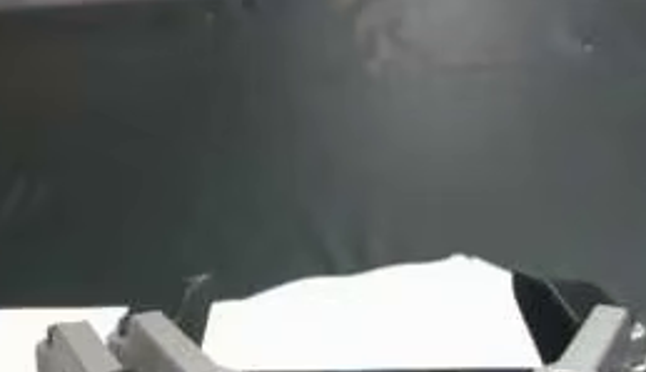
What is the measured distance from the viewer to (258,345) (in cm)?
38.1

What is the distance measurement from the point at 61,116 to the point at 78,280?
6.31 inches

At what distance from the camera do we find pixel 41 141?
20.89 inches

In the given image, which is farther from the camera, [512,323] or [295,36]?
[295,36]

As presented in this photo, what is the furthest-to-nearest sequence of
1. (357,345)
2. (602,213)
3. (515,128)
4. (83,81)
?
(83,81), (515,128), (602,213), (357,345)

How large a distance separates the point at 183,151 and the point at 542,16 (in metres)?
0.289

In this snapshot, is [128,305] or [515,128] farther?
[515,128]

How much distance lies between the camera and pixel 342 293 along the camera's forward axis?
0.403 metres

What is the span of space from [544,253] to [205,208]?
18.5 cm

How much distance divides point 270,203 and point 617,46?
0.275 m

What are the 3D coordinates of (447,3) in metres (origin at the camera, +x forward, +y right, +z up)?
(0.630, 0.098, 0.142)

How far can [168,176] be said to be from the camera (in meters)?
0.493

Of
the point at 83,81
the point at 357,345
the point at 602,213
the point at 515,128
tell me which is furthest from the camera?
the point at 83,81

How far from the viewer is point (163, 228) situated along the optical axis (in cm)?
45.6

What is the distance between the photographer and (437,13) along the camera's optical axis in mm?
617

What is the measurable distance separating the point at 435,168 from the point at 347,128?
67 mm

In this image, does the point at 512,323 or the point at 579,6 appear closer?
the point at 512,323

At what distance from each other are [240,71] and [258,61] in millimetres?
16

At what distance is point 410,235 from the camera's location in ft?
1.434

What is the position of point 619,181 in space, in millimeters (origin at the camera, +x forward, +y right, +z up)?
(457, 165, 3)

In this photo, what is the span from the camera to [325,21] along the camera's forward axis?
0.623 meters

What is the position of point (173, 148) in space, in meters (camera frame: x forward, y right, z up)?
(0.512, -0.093, 0.024)

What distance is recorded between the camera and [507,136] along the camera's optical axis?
495 millimetres
